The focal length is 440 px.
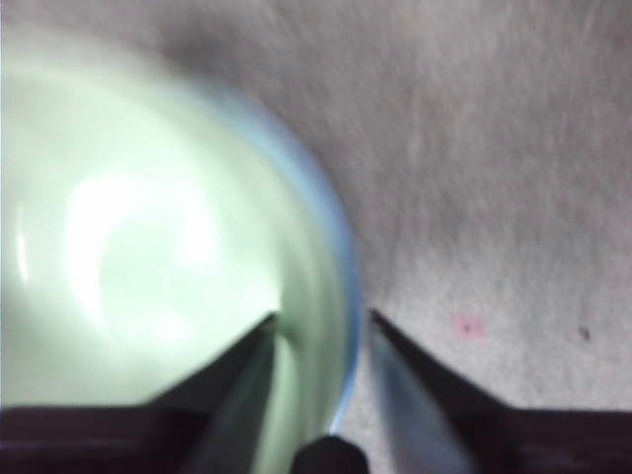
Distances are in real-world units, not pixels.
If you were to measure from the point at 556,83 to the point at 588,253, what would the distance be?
5.8 centimetres

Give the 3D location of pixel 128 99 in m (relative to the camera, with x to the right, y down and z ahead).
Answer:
(-0.077, -0.054, 0.176)

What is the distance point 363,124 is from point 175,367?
4.92 inches

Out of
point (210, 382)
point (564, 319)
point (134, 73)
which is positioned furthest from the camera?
point (134, 73)

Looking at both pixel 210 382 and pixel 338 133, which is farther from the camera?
pixel 338 133

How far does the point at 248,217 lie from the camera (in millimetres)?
170

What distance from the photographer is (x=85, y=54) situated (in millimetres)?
205

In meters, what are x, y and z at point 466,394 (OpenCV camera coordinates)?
(0.027, 0.030, 0.085)

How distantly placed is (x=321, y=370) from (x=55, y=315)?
0.412 feet

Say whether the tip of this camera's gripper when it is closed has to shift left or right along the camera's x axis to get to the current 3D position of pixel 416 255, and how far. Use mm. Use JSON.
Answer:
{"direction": "right", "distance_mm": 35}

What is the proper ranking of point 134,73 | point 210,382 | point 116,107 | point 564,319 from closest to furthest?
1. point 210,382
2. point 564,319
3. point 116,107
4. point 134,73

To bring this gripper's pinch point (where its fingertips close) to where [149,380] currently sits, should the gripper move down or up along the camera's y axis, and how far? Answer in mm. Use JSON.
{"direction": "down", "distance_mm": 34}

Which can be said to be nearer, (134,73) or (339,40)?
(339,40)

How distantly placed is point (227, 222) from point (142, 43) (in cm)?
9.1

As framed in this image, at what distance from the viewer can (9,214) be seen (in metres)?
0.189

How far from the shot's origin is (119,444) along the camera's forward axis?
5.3 cm

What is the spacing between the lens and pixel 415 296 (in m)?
0.169

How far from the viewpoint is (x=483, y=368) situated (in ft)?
0.536

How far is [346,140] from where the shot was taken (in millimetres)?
172

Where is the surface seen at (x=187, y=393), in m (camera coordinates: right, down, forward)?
(-0.026, 0.030, 0.084)

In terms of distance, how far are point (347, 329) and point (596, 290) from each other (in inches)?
3.37

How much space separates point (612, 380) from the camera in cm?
15.2

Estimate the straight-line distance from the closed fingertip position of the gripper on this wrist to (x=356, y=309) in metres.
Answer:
0.043

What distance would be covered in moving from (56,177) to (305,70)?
11.2cm

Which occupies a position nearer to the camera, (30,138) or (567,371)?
(567,371)

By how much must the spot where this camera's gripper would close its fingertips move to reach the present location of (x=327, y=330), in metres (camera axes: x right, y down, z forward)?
(0.001, 0.005, 0.010)

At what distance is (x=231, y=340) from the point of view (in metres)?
0.182
